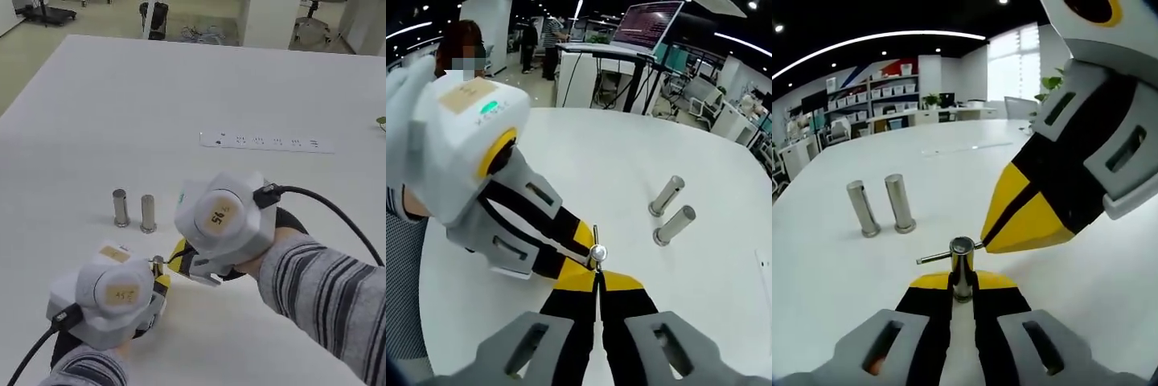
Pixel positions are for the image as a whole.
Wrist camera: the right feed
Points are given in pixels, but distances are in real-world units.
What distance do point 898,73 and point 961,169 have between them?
5.558 m

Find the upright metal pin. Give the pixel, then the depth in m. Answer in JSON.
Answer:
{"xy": [963, 264], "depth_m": 0.092}

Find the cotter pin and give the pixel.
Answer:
[934, 256]

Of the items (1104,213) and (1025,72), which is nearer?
(1104,213)

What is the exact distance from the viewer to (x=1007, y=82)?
10.424 feet

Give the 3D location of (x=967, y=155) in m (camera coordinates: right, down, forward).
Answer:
(0.005, -0.092, 0.414)

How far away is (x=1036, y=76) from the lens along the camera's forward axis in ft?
8.033

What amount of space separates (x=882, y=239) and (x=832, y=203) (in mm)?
159

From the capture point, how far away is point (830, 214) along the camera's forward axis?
0.678 ft

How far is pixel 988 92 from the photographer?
3888 mm

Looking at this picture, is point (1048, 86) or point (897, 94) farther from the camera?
point (897, 94)

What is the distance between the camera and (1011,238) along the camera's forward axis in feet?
0.256

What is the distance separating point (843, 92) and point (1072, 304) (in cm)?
586.2

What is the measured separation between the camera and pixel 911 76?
3.999m

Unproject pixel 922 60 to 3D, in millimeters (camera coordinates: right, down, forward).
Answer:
(-1293, -4196, 4023)

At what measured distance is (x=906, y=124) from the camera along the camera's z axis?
4.231 m

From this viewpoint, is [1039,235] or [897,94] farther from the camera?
[897,94]

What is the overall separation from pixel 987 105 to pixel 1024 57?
1659 millimetres

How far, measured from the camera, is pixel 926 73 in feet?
13.981
